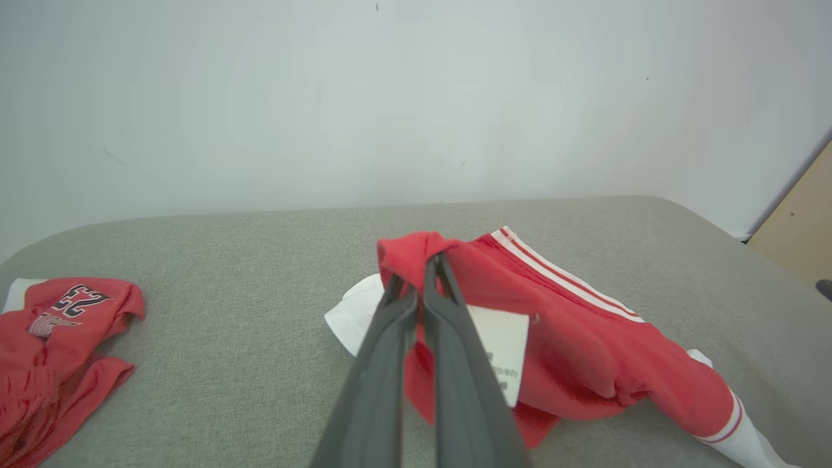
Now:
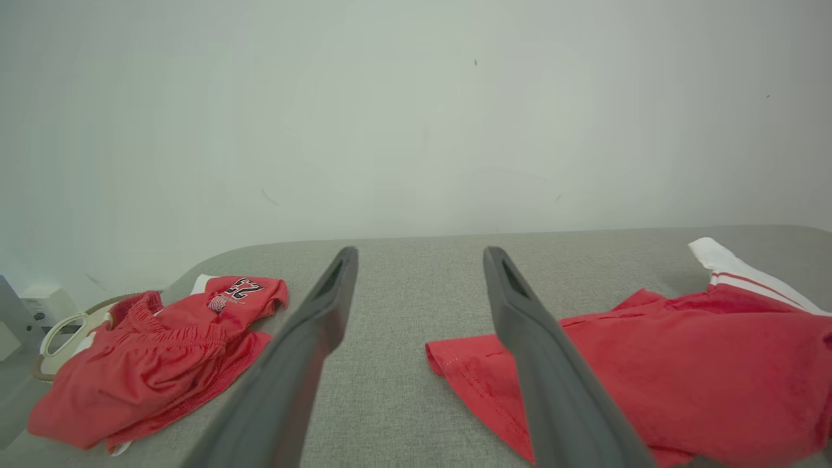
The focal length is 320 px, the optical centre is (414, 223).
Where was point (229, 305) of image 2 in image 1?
[59, 331]
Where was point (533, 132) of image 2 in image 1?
[436, 100]
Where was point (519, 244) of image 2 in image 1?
[423, 221]
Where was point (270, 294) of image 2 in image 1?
[117, 306]
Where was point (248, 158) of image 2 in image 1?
[78, 106]
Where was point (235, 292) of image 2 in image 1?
[67, 308]
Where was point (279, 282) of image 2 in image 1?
[130, 287]
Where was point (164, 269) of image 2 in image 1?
out of view
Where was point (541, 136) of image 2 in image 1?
[444, 105]
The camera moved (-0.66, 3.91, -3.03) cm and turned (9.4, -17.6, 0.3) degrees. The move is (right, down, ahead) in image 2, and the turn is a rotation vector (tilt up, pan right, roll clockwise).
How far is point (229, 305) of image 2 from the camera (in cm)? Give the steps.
Match in image 1: (59, 331)
Lens distortion: too large to triangulate
Estimated depth ~ 28.2 cm
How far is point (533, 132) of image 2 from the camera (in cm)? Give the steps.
Match in image 1: (436, 100)
Lens distortion: small
With the camera's turn undone = (436, 100) rotated by (-9.4, 17.6, -0.3) degrees = (536, 151)
Shift in y = 151 - 132 = 19 px
Pixels from centre = 151 - 223 = -72 px
Depth = (focal length * move down - pixels from centre * move ahead) / shift = (320 * 3.91 - (-72) * (-3.03)) / 19 = (1251.2 - 218.16) / 19 = 1033.04 / 19 = 54.4 cm
